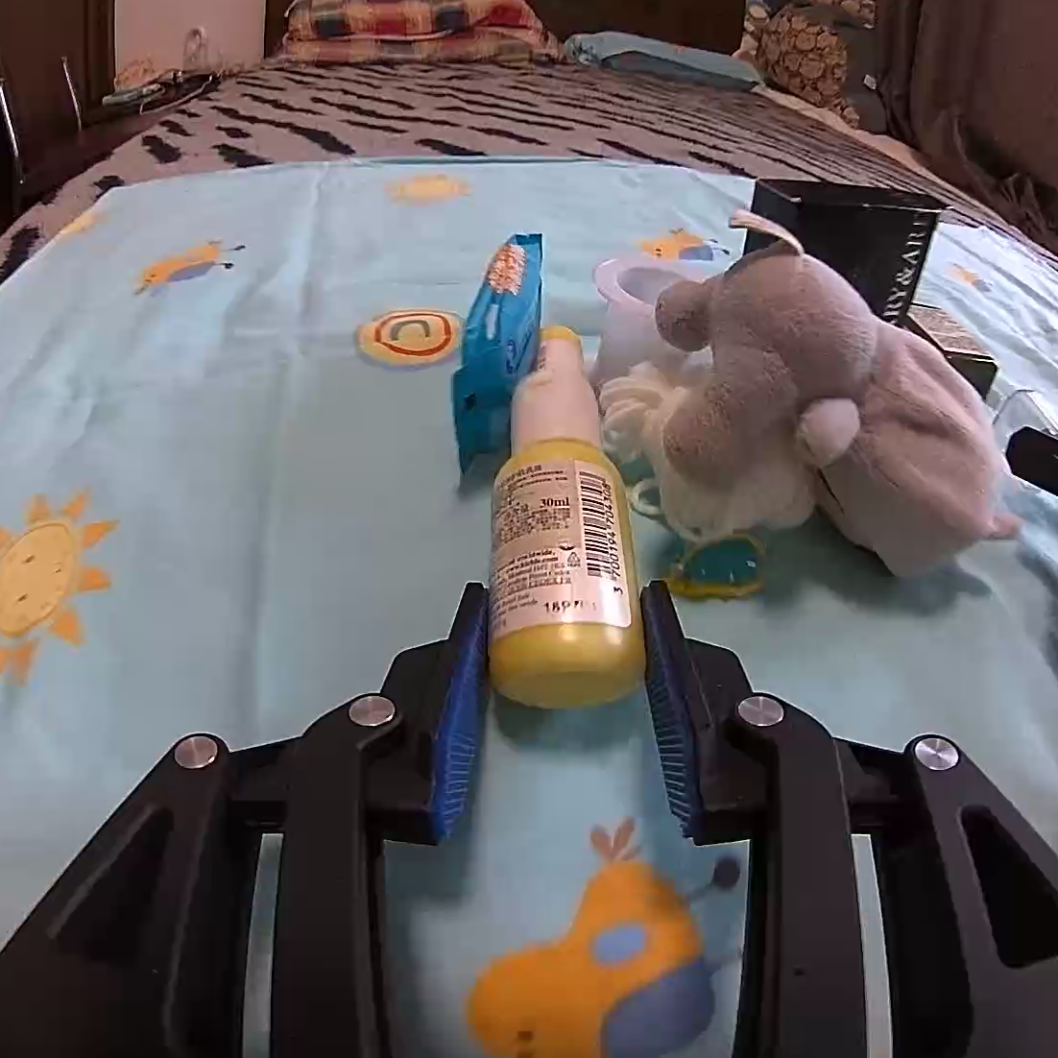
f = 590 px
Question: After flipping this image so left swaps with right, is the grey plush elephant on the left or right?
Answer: left

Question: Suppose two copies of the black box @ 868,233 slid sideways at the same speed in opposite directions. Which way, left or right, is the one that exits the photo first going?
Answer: right

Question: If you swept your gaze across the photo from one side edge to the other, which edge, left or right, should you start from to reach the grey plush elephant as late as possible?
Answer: left

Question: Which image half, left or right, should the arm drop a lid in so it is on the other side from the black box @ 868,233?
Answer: left

